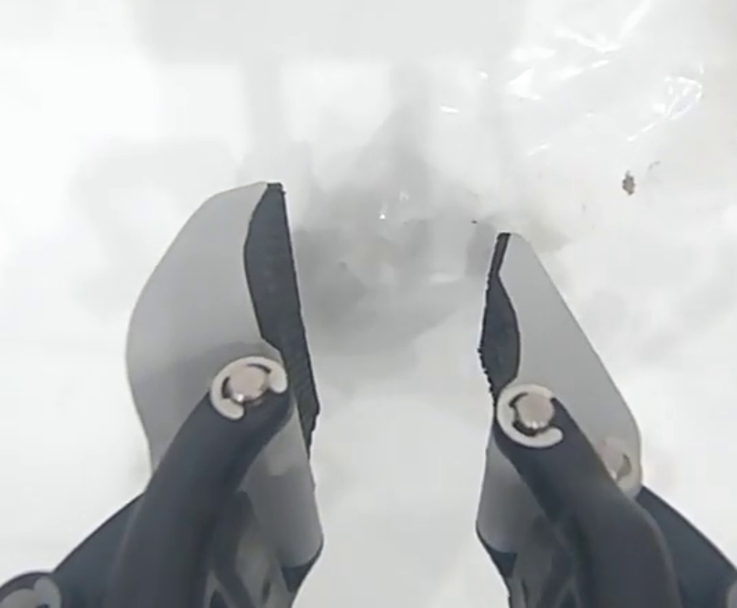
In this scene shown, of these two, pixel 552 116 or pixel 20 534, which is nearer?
pixel 552 116

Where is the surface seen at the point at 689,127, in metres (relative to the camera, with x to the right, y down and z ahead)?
(0.060, -0.033, 0.118)

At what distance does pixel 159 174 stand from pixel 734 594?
0.365 ft

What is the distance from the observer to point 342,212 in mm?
129

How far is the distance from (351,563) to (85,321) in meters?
0.098

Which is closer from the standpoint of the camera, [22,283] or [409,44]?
[409,44]

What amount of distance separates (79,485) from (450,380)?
0.315ft

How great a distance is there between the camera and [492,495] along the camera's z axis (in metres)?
0.090

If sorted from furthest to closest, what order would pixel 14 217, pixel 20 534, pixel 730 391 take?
pixel 20 534
pixel 730 391
pixel 14 217

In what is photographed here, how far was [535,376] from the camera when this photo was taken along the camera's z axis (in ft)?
0.324

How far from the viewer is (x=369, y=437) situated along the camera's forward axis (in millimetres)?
162

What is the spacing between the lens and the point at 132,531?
0.077 meters

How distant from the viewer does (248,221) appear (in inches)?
4.29

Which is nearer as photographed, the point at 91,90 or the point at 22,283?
the point at 91,90

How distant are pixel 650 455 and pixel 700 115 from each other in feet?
0.287

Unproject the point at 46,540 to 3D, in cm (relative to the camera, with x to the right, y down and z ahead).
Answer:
(-8.5, 6.3, 18.2)

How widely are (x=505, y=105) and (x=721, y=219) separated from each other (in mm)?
51

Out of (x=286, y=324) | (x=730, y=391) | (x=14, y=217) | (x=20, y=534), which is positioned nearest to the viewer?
(x=286, y=324)

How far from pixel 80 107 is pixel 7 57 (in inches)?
0.56

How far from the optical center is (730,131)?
11.8cm

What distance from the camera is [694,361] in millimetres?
148

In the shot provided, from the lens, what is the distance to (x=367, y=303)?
141 mm

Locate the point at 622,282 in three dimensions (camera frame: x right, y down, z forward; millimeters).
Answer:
(54, -4, 137)
